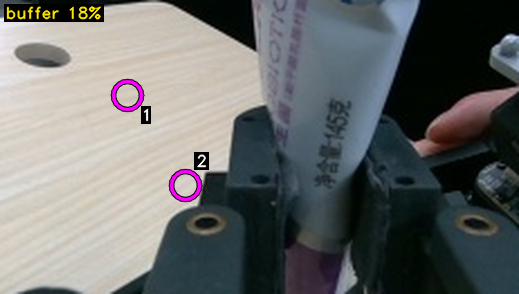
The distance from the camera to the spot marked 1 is 45.1 centimeters.
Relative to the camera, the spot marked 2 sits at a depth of 37.5 centimeters.
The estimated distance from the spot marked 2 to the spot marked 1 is 12.7 centimeters.
